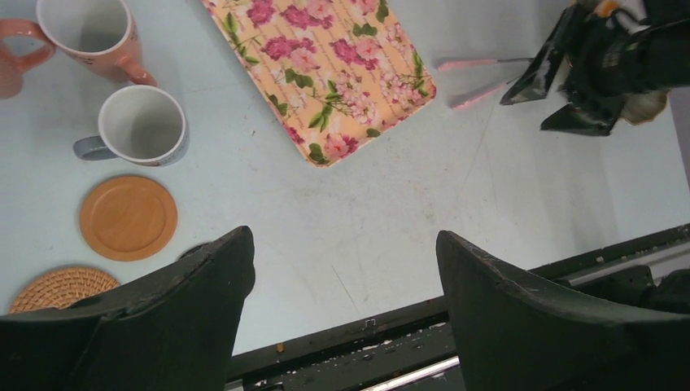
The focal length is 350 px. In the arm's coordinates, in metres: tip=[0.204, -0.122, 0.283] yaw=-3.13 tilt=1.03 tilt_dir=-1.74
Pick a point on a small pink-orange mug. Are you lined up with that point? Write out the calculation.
Small pink-orange mug: pixel (29, 60)
Going straight down, the gripper lands at: (277, 237)
Gap right in the picture ≈ -0.241 m
Gap up in the picture ≈ 0.168 m
Picture right, in the arm's axes = (cos(yaw), sin(yaw)) = (cos(-3.13), sin(-3.13)) = (-1.000, -0.012)
Picture up, in the arm's axes = (-sin(yaw), cos(yaw)) = (0.012, -1.000)
Move = gap right × picture right + gap up × picture up = -0.241 × (-1.000, -0.012) + 0.168 × (0.012, -1.000) = (0.243, -0.165) m
New position = tip + move = (0.204, -0.122) + (0.243, -0.165) = (0.447, -0.287) m
Distance to move = √(0.243² + (-0.165)²) = 0.294 m
Lined up (within 0.02 m)? 0.294 ≥ 0.02, so no
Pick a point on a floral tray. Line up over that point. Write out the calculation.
Floral tray: pixel (326, 53)
Going straight down, the gripper lands at: (277, 237)
Gap right in the picture ≈ 0.056 m
Gap up in the picture ≈ 0.234 m
Picture right, in the arm's axes = (cos(yaw), sin(yaw)) = (cos(-3.13), sin(-3.13)) = (-1.000, -0.012)
Picture up, in the arm's axes = (-sin(yaw), cos(yaw)) = (0.012, -1.000)
Move = gap right × picture right + gap up × picture up = 0.056 × (-1.000, -0.012) + 0.234 × (0.012, -1.000) = (-0.053, -0.235) m
New position = tip + move = (0.204, -0.122) + (-0.053, -0.235) = (0.151, -0.357) m
Distance to move = √((-0.053)² + (-0.235)²) = 0.241 m
Lined up before moving (within 0.02 m)? 0.241 ≥ 0.02, so no
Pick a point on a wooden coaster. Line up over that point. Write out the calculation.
Wooden coaster: pixel (128, 219)
Going straight down, the gripper lands at: (277, 237)
Gap right in the picture ≈ -0.156 m
Gap up in the picture ≈ 0.019 m
Picture right, in the arm's axes = (cos(yaw), sin(yaw)) = (cos(-3.13), sin(-3.13)) = (-1.000, -0.012)
Picture up, in the arm's axes = (-sin(yaw), cos(yaw)) = (0.012, -1.000)
Move = gap right × picture right + gap up × picture up = -0.156 × (-1.000, -0.012) + 0.019 × (0.012, -1.000) = (0.156, -0.017) m
New position = tip + move = (0.204, -0.122) + (0.156, -0.017) = (0.360, -0.139) m
Distance to move = √(0.156² + (-0.017)²) = 0.157 m
Lined up before moving (within 0.02 m)? 0.157 ≥ 0.02, so no
